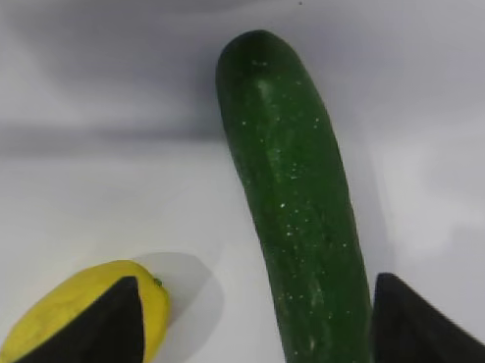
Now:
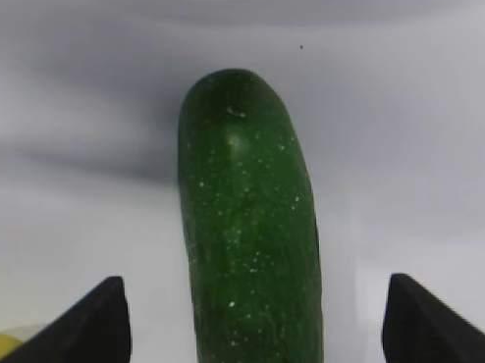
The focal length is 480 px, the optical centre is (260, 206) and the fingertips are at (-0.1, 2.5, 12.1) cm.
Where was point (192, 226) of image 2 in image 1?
[242, 157]
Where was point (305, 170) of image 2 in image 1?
[319, 97]
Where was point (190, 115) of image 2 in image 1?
[225, 73]
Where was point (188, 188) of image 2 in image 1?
[233, 129]
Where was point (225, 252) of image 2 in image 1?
[270, 168]
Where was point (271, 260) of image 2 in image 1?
[305, 167]
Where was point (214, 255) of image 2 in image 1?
[262, 172]
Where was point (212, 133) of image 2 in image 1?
[245, 83]
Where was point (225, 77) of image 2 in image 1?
[245, 39]
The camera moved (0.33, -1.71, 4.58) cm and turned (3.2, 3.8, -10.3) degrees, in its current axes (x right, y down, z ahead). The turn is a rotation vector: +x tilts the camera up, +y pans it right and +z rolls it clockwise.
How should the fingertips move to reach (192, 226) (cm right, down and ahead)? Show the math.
Match in image 1: (242, 157)
Lens distortion: small
Without the rotation = (242, 157) rotated by (-3.2, -3.8, 10.3) degrees = (217, 178)
Shift in y = 178 - 226 = -48 px
Pixels from centre = 178 - 206 = -28 px
Depth = (focal length * move down - pixels from centre * move ahead) / shift = (480 * (-1.71) - (-28) * 4.58) / (-48) = (-820.8 - (-128.24)) / (-48) = -692.56 / (-48) = 14.4 cm
Right of the camera = (x - centre x) * depth / focal length = (192 - 260) * 14.4 / 480 = -2.0 cm
Down from the camera = (y - centre y) * depth / focal length = (226 - 206) * 14.4 / 480 = 0.6 cm
From the fingertips = (right, down, depth) - fingertips = (-2.0, 0.6, 14.4) - (-0.1, 2.5, 12.1) = (-1.9, -1.9, 2.3) cm
Would the fingertips close on that exact spot? no
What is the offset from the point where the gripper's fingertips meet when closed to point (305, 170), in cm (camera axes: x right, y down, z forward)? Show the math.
Match in image 1: (319, 97)
Lens distortion: small
Without the rotation = (319, 97) rotated by (-3.2, -3.8, 10.3) degrees = (302, 135)
Shift in y = 135 - 170 = -35 px
Pixels from centre = 135 - 206 = -71 px
Depth = (focal length * move down - pixels from centre * move ahead) / shift = (480 * (-1.71) - (-71) * 4.58) / (-35) = (-820.8 - (-325.18)) / (-35) = -495.62 / (-35) = 14.2 cm
Right of the camera = (x - centre x) * depth / focal length = (305 - 260) * 14.2 / 480 = 1.3 cm
Down from the camera = (y - centre y) * depth / focal length = (170 - 206) * 14.2 / 480 = -1.1 cm
From the fingertips = (right, down, depth) - fingertips = (1.3, -1.1, 14.2) - (-0.1, 2.5, 12.1) = (1.4, -3.6, 2.1) cm
Would the fingertips close on that exact spot? no
